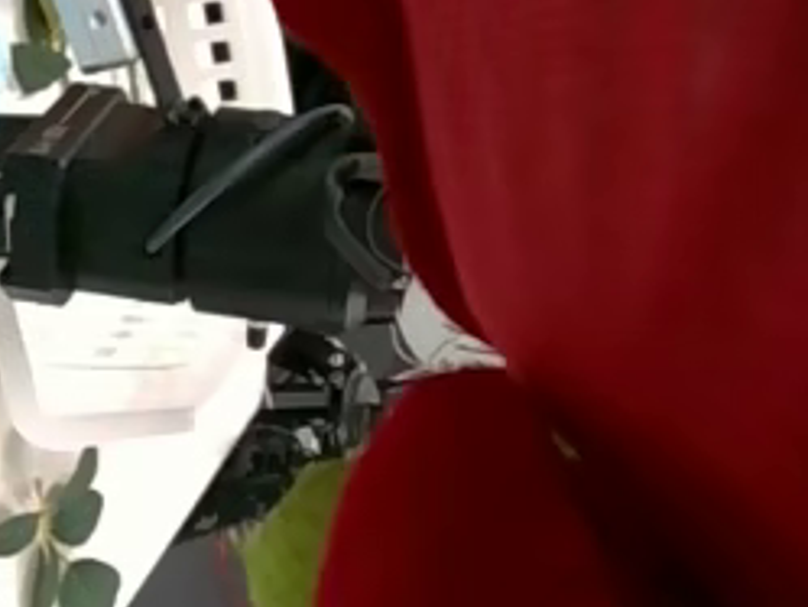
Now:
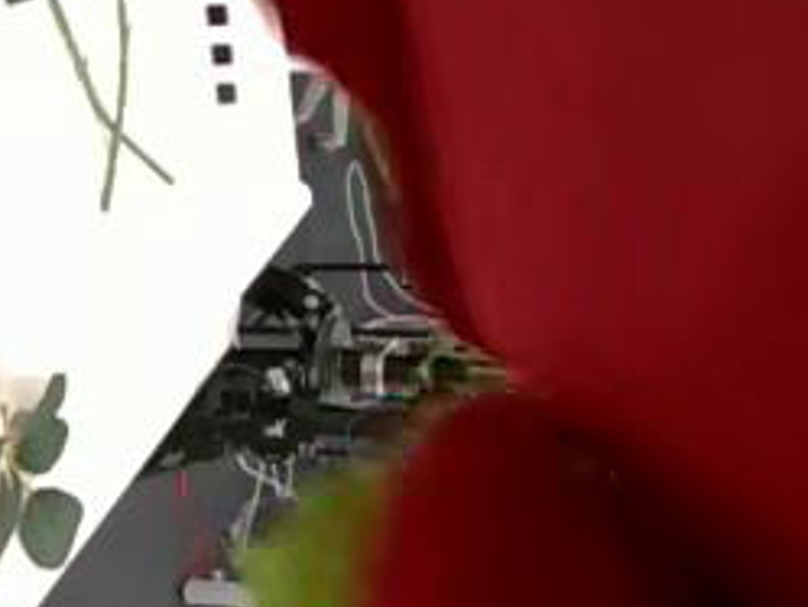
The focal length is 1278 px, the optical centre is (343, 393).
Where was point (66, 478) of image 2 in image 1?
[102, 548]
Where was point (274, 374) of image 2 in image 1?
[303, 434]
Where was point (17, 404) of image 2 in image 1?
[51, 478]
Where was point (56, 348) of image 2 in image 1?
[86, 423]
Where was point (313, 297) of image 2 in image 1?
[338, 355]
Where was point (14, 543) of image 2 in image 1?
out of view
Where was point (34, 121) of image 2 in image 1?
hidden
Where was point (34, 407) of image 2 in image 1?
[67, 480]
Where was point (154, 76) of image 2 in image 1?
hidden
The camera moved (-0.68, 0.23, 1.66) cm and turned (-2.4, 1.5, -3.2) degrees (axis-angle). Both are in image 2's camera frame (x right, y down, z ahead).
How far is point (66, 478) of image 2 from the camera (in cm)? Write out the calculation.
In image 1: (102, 548)
Lens distortion: small
Corrected for the turn = (102, 548) rotated by (2.4, -1.5, 3.2) degrees = (61, 480)
Shift in x = 61 - 66 = -5 px, too small to triangulate
Depth by eye ~ 78.2 cm
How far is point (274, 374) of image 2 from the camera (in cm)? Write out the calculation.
In image 1: (303, 434)
Lens distortion: small
Corrected for the turn = (303, 434) rotated by (2.4, -1.5, 3.2) degrees = (269, 377)
Shift in x = 269 - 274 = -5 px, too small to triangulate
Depth by eye ~ 106.8 cm
